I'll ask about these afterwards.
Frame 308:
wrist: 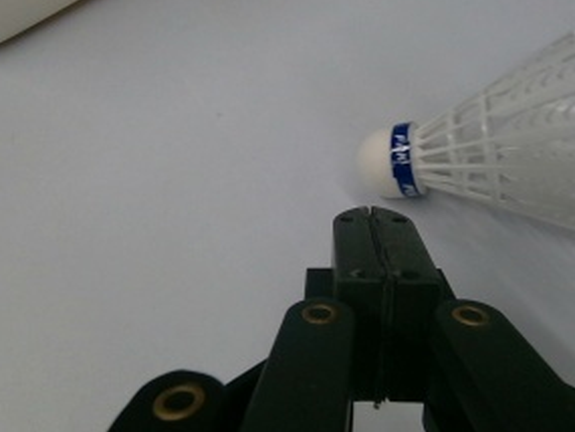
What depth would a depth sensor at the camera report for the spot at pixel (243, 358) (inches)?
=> Close to 5.8 in.
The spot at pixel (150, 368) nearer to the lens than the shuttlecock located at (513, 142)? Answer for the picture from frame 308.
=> No.
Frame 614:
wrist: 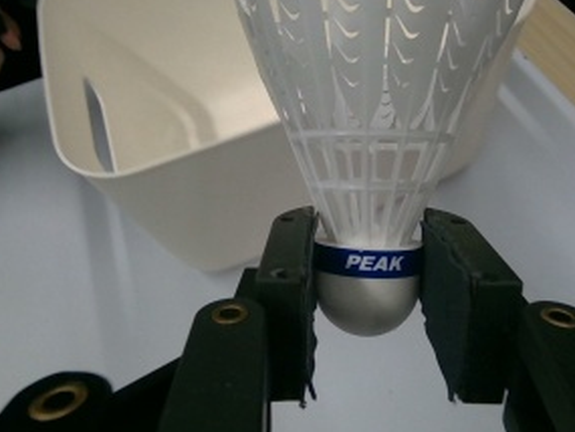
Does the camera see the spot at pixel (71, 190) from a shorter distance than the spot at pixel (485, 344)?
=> No.
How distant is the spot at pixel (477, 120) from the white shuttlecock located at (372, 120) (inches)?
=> My estimate is 8.9 in.
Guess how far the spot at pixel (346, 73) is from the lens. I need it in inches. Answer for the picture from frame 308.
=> 7.6 in, roughly.
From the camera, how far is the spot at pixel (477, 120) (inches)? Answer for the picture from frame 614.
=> About 10.8 in.
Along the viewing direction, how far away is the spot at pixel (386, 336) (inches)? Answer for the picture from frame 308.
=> Depth: 3.0 in.
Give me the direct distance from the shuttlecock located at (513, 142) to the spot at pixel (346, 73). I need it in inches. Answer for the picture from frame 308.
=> Estimated: 3.5 in.
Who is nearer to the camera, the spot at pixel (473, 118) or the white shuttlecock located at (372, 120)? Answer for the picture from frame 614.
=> The white shuttlecock located at (372, 120).
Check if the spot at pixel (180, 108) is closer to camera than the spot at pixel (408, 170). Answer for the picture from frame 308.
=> No.
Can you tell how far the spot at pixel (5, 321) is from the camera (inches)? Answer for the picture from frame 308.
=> 7.0 in or so.
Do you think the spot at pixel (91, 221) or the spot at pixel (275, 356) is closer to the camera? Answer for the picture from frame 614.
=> The spot at pixel (275, 356) is closest.
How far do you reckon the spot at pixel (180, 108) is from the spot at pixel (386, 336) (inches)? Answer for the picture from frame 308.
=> I get 6.4 in.
